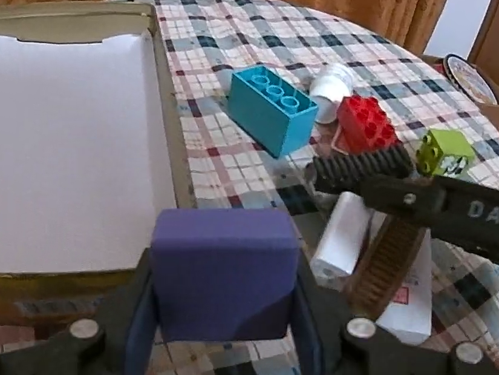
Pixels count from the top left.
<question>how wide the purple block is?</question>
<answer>0.038 m</answer>
